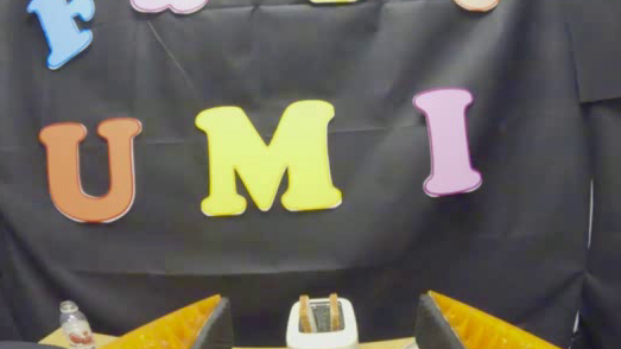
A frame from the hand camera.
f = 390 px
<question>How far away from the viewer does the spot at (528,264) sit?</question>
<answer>roughly 36.9 inches</answer>
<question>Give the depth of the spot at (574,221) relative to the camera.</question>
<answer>roughly 36.4 inches</answer>
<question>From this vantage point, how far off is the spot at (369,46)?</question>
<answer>roughly 39.4 inches</answer>
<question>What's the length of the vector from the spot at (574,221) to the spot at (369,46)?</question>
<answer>roughly 32.9 inches</answer>
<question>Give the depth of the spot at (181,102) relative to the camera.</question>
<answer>roughly 37.6 inches</answer>
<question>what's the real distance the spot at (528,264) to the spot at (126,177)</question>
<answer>roughly 44.7 inches</answer>
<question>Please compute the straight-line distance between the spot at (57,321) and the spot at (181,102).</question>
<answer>roughly 31.8 inches</answer>
